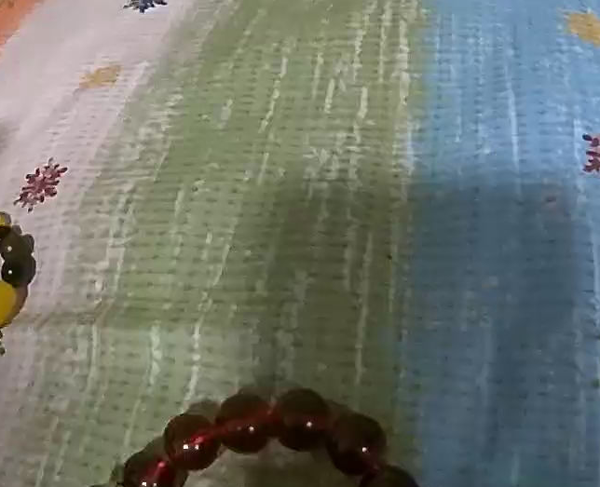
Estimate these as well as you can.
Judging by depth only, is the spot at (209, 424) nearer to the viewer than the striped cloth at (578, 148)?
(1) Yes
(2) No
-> 1
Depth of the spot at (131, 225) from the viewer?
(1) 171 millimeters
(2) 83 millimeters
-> 1
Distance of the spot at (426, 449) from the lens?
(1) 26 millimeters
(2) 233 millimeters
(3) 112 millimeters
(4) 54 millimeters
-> 3
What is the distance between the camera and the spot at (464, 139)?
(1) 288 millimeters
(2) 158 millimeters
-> 2
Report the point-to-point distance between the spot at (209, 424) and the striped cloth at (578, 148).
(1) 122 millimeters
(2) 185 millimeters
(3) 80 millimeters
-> 1
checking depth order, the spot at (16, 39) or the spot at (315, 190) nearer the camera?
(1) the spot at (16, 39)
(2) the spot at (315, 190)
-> 2
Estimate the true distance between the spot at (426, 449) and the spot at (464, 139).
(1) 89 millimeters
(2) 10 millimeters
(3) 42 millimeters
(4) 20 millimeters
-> 1
